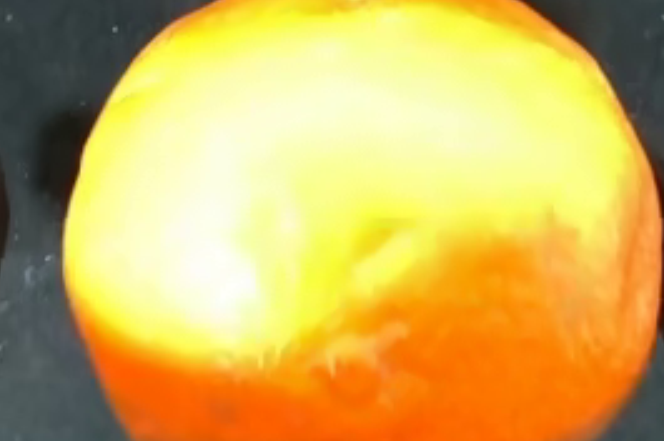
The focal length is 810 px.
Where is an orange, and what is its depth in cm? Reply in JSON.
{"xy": [364, 221], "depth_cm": 7.0}
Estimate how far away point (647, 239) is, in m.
0.08
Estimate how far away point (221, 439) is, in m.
0.08
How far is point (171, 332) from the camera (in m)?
0.08
